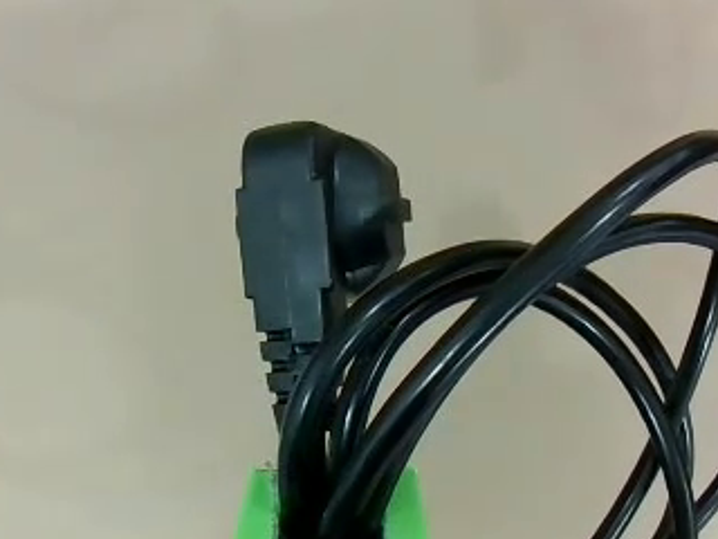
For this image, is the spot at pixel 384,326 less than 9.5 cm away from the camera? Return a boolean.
False

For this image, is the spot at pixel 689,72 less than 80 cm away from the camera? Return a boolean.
True

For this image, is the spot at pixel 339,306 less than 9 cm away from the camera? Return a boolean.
False

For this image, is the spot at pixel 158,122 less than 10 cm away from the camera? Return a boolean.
False

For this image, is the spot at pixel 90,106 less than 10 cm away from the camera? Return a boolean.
False

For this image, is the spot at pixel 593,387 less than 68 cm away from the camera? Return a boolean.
True

